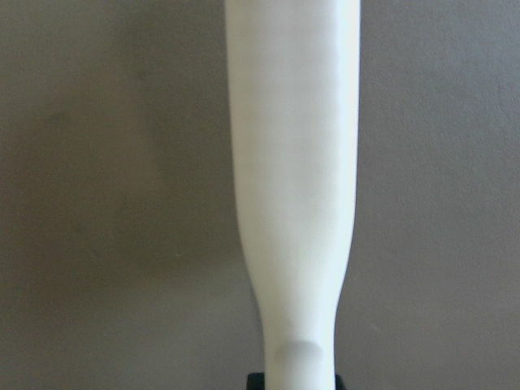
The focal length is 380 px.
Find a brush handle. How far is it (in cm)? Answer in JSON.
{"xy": [293, 49], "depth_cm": 10.2}
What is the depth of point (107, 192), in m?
0.194
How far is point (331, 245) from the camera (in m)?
0.109
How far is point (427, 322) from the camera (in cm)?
19.9
